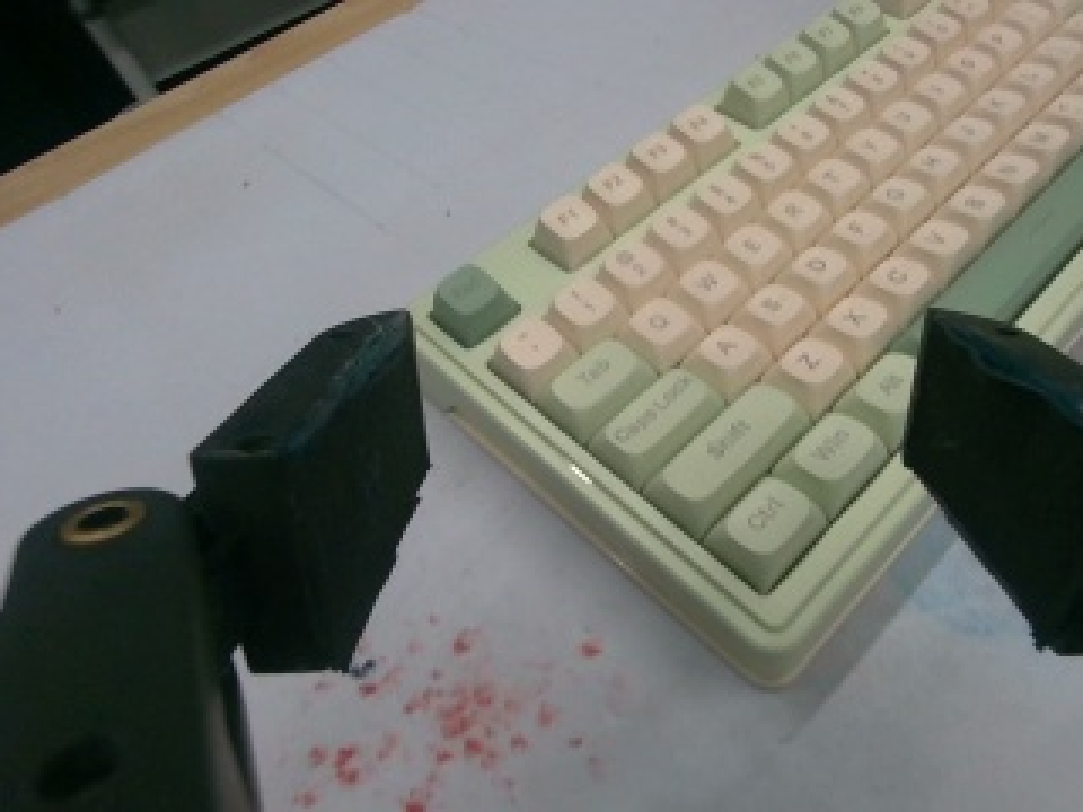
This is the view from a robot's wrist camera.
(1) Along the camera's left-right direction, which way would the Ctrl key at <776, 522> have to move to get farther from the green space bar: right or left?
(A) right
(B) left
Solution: B
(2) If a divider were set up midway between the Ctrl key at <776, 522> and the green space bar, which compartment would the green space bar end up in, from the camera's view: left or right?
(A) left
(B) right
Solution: B
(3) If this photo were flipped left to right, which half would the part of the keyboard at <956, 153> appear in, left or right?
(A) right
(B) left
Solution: B
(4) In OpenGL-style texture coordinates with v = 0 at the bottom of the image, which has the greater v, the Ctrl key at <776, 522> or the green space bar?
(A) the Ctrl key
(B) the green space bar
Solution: B
